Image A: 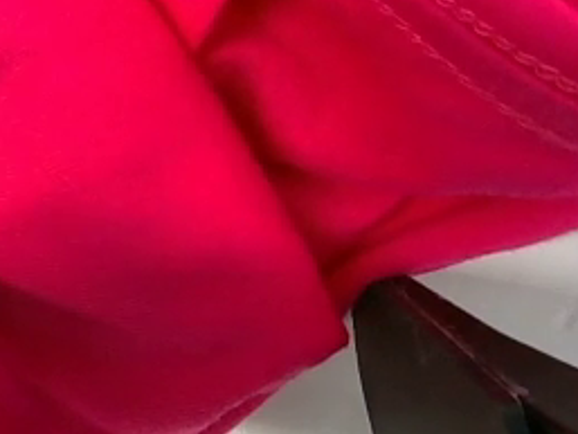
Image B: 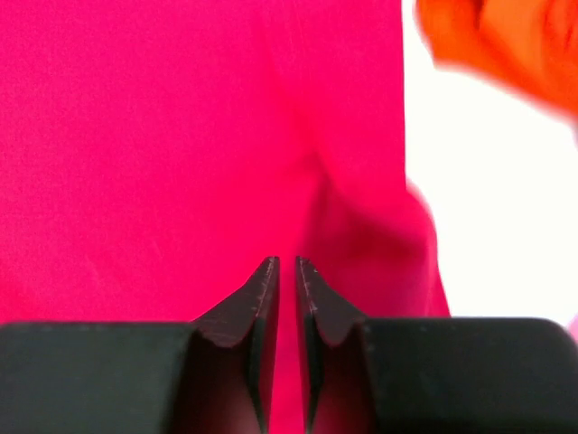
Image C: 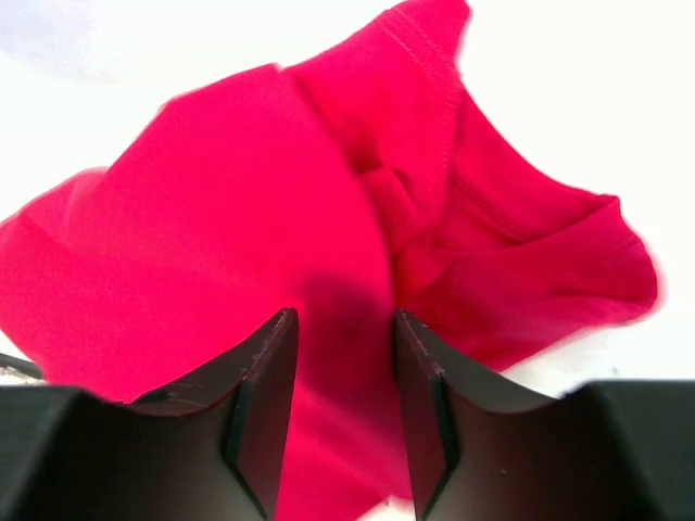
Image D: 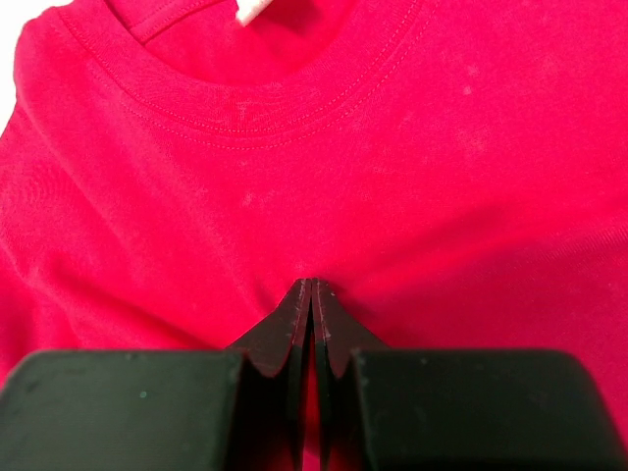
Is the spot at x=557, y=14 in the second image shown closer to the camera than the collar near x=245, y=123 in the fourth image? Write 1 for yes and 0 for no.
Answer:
0
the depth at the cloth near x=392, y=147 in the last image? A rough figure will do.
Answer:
14 cm
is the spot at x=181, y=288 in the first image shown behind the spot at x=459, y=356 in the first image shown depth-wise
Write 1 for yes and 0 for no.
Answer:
1
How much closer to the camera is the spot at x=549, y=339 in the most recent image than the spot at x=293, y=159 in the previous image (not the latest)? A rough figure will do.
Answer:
4 cm
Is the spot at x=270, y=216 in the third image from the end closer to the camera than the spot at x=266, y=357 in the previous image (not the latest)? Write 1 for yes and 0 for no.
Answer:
0
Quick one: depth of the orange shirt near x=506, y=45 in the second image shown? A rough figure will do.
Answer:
20 cm
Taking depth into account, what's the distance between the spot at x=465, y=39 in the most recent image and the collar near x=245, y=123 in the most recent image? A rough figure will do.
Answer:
8 cm
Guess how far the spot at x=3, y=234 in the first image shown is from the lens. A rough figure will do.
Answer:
13 cm
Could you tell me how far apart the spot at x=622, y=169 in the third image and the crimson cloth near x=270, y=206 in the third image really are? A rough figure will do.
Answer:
15 cm
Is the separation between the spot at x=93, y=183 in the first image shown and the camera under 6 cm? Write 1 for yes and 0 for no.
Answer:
0
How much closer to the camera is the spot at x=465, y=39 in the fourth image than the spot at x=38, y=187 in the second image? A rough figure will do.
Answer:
8 cm
